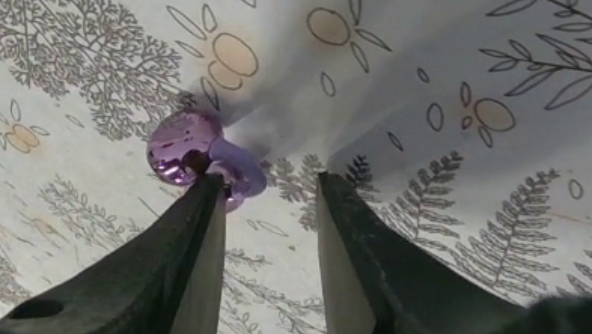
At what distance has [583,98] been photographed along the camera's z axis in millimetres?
109

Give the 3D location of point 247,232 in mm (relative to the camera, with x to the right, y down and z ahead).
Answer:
(-14, 18, 187)

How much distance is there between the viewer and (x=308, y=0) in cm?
11.5

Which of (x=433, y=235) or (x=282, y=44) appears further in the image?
(x=433, y=235)

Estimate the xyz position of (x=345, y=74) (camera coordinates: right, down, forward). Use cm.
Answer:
(1.0, -1.8, 12.6)

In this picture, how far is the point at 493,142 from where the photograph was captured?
0.12 metres

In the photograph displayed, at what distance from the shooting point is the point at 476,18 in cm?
10.5

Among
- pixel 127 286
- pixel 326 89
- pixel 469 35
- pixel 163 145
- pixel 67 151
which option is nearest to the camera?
pixel 127 286

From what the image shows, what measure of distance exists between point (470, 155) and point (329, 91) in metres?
0.03

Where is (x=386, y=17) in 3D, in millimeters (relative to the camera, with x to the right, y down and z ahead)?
(16, -26, 111)

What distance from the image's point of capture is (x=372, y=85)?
0.12m

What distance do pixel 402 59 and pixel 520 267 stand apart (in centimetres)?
6.1

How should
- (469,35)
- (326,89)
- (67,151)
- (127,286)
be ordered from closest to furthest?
(127,286) → (469,35) → (326,89) → (67,151)

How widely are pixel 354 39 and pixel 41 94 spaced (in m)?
0.10

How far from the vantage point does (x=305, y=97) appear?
135 mm

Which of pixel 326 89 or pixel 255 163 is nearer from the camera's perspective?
pixel 326 89

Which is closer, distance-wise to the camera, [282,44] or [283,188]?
[282,44]

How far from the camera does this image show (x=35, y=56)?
16.3cm

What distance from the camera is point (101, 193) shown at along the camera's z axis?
0.675 ft

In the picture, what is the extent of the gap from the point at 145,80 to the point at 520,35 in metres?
0.09

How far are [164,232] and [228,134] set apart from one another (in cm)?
5.4

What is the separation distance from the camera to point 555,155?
120 millimetres

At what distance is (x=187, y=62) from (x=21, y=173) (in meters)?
0.11
